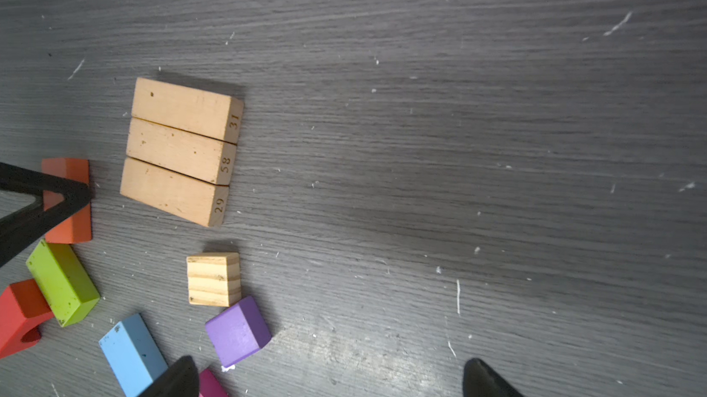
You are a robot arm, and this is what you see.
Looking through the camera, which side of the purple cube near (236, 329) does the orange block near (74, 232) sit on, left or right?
Left

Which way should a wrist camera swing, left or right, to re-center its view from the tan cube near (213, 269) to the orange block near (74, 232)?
Left

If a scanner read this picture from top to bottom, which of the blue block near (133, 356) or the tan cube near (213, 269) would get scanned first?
The tan cube

